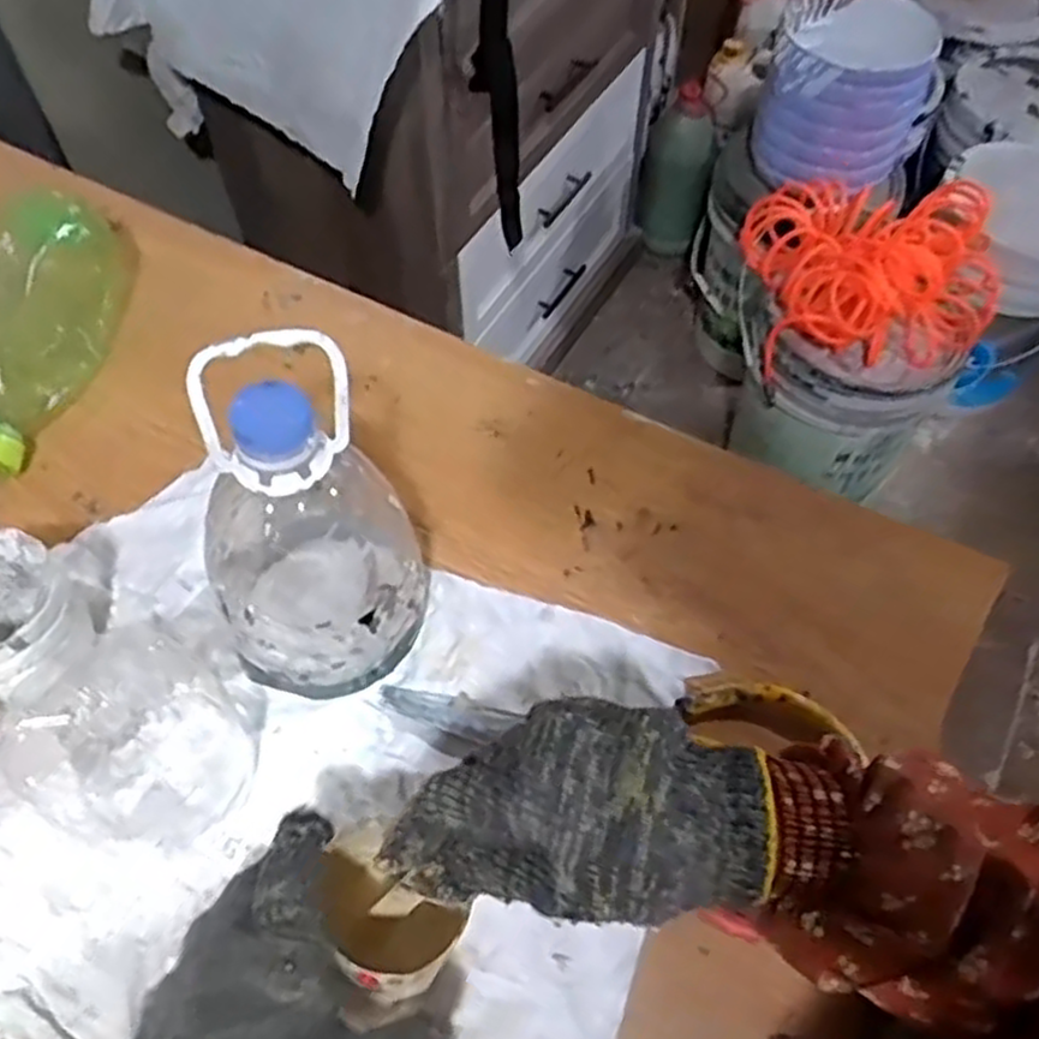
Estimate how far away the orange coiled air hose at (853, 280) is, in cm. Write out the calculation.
Endpoints: (746, 267), (997, 267)
Actual size: about 36.6 cm
Apparent size = 997 - 746 = 251 px
Focal length: about 870 px
Distance from the camera = focal length * actual size / apparent size = 870 * 36.6 / 251 = 126.9 cm
